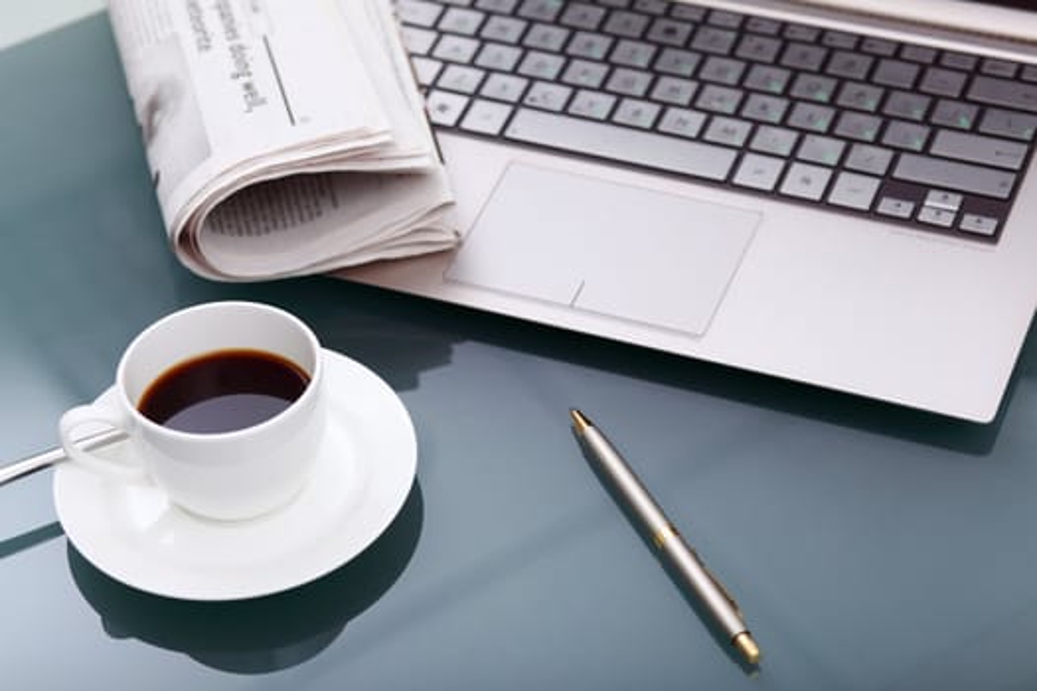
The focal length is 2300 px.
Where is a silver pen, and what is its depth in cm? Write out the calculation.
Position in the image: (668, 539)
Edge pixels: (571, 411), (759, 660)
Apparent size = sqrt((759 - 571)^2 + (660 - 411)^2) = 312 px
Real size: about 10.7 cm
Distance from the camera = focal length * real size / apparent size = 2300 * 10.7 / 312 = 78.9 cm
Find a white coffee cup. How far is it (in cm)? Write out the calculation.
Position in the image: (212, 455)
Edge pixels: (62, 445), (322, 393)
Apparent size = sqrt((322 - 62)^2 + (445 - 393)^2) = 265 px
Real size: about 8.9 cm
Distance from the camera = focal length * real size / apparent size = 2300 * 8.9 / 265 = 77.2 cm
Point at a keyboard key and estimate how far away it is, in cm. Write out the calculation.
Position in the image: (621, 145)
Edge pixels: (510, 123), (731, 164)
Apparent size = sqrt((731 - 510)^2 + (164 - 123)^2) = 225 px
Real size: about 9.0 cm
Distance from the camera = focal length * real size / apparent size = 2300 * 9.0 / 225 = 92.0 cm
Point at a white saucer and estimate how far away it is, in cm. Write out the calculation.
Position in the image: (271, 539)
Edge pixels: (89, 559), (413, 457)
Apparent size = sqrt((413 - 89)^2 + (559 - 457)^2) = 340 px
Real size: about 11.6 cm
Distance from the camera = focal length * real size / apparent size = 2300 * 11.6 / 340 = 78.5 cm
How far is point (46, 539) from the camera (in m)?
0.82
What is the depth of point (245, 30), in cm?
90.6
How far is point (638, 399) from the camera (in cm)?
85.2
